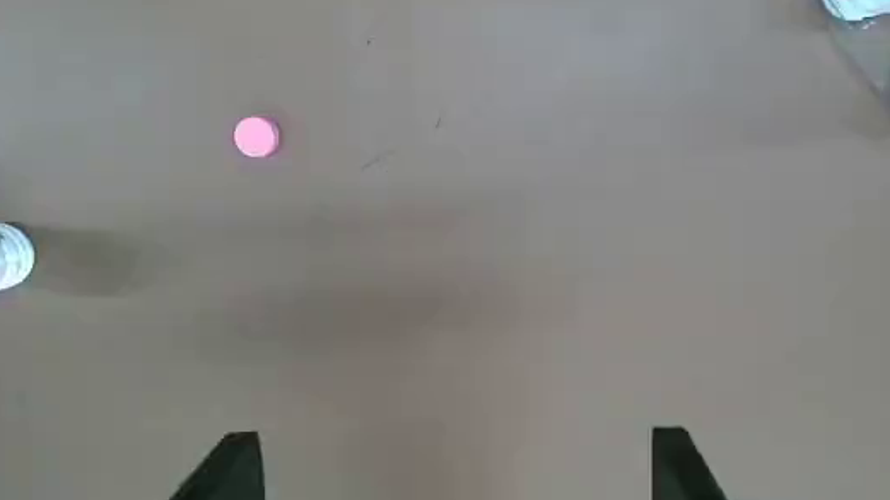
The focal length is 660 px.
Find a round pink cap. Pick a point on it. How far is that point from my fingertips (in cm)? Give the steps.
Where the fingertips would meet: at (463, 434), depth ~ 15.6 cm
Round pink cap: at (255, 132), depth ~ 62.9 cm
Ahead = object depth - fingertip depth = 62.9 - 15.6 = 47.3 cm
Right of the fingertips ~ -22.4 cm
Down from the fingertips ~ -12.2 cm
Straight-line distance = sqrt(ahead**2 + right**2 + down**2) = sqrt(47.3**2 + (-22.4)**2 + (-12.2)**2) = 53.7 cm
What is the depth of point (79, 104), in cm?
63.9
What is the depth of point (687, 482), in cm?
11.3
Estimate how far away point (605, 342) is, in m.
0.67
